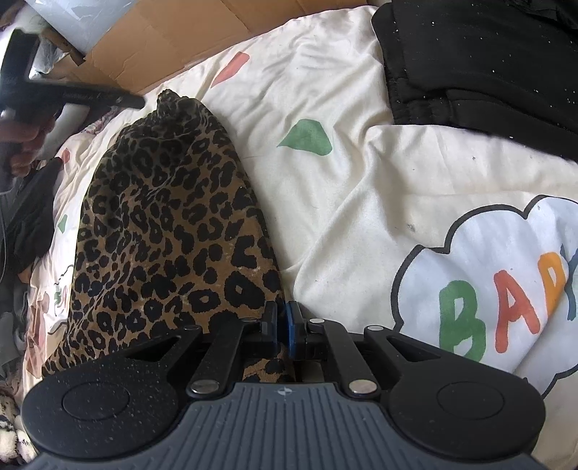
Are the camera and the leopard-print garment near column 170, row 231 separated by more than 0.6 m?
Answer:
no
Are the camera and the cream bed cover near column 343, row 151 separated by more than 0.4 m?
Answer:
no
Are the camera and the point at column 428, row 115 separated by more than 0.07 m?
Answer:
yes
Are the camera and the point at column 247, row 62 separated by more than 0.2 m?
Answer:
yes
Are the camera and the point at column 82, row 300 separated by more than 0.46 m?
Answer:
no
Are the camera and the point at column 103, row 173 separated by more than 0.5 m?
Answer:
no
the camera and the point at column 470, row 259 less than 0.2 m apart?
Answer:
yes
